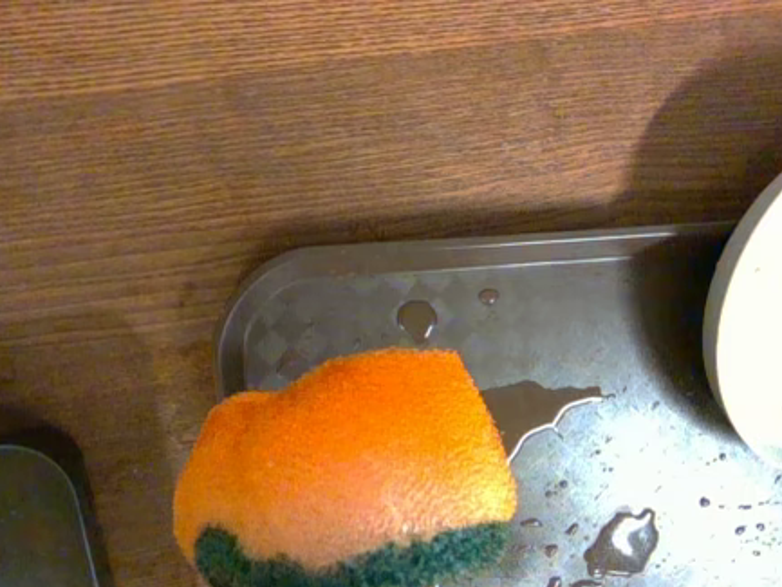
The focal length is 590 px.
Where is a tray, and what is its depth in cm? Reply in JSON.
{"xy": [773, 575], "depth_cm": 33.9}
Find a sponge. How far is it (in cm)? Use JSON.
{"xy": [345, 495], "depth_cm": 6.9}
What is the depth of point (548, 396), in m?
0.299
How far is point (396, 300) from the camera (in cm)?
27.9
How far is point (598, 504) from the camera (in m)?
0.313
